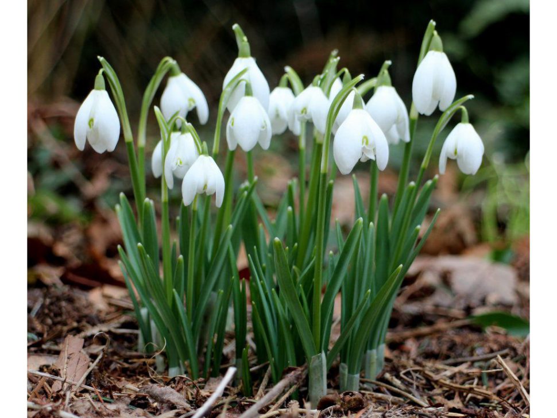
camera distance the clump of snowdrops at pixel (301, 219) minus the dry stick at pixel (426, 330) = -8.5 centimeters
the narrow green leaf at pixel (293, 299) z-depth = 30.3 centimeters
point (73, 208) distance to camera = 57.6 centimeters
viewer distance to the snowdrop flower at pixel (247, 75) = 32.0 centimeters
